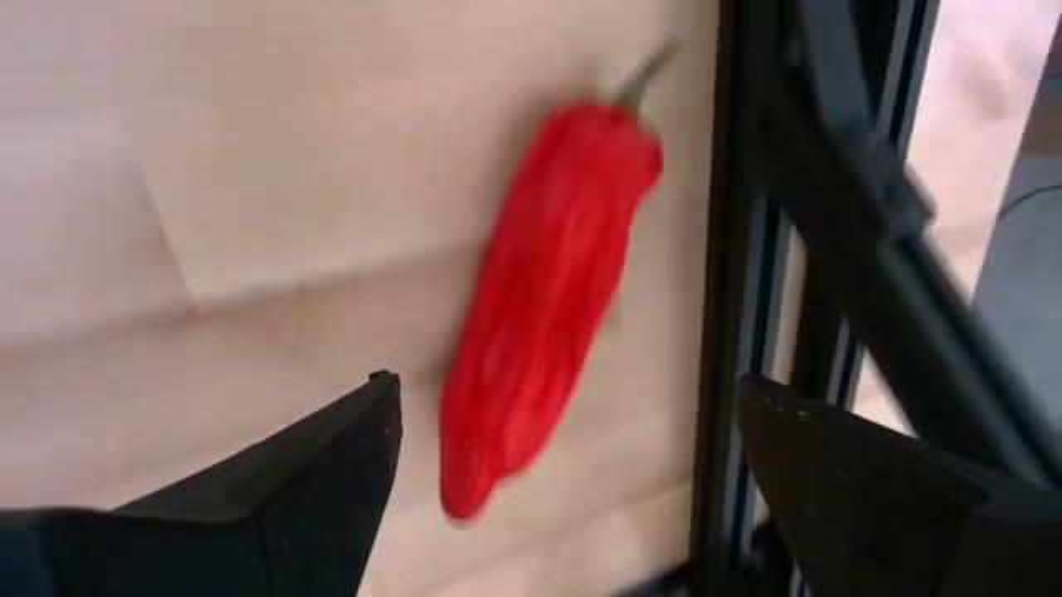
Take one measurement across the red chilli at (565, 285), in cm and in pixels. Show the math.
Real span ~ 3.8 cm
Endpoints: (484, 255), (610, 302)
Apparent span = sqrt((610 - 484)**2 + (302 - 255)**2) = 134 px
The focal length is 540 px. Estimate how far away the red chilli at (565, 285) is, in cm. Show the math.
Distance from the camera = focal length * real span / apparent span = 540 * 3.8 / 134 = 15.3 cm
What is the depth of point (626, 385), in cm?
21.1
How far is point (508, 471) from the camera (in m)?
0.16
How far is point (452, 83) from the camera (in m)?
0.14
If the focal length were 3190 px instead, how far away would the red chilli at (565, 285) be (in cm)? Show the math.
Distance from the camera = focal length * real span / apparent span = 3190 * 3.8 / 134 = 90.5 cm
